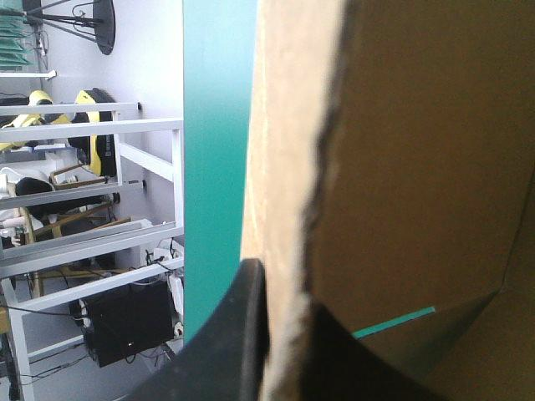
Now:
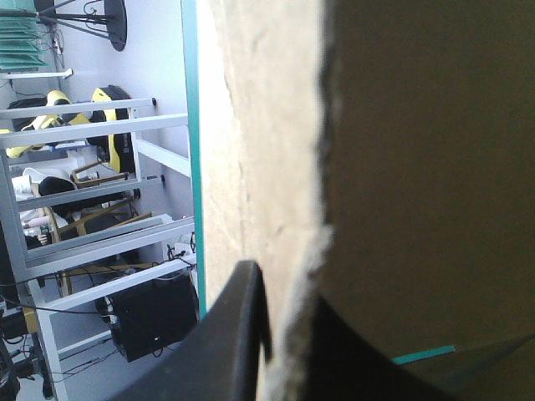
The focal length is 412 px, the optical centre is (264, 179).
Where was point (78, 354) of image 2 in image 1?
[48, 358]
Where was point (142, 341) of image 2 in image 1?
[115, 347]
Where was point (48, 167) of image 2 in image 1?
[26, 168]
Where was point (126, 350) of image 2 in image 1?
[98, 355]
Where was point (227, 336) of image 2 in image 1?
on the gripper
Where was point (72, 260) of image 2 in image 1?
[46, 260]
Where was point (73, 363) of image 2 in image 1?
[43, 367]
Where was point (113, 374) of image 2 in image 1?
[83, 381]
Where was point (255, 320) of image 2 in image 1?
on the gripper
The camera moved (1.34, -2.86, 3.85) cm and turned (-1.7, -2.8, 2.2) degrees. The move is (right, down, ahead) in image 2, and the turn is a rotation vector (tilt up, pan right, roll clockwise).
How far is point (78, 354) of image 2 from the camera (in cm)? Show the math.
In image 1: (48, 358)
Lens distortion: small
Without the rotation = (48, 358) rotated by (1.7, 2.8, -2.2) degrees = (82, 347)
Shift in y = 347 - 354 = -7 px, too small to triangulate
Estimated depth ≈ 336.7 cm
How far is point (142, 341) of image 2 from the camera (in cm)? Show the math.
In image 1: (115, 347)
Lens distortion: small
Without the rotation = (115, 347) rotated by (1.7, 2.8, -2.2) degrees = (145, 335)
Shift in y = 335 - 341 = -6 px, too small to triangulate
Estimated depth ≈ 323.1 cm
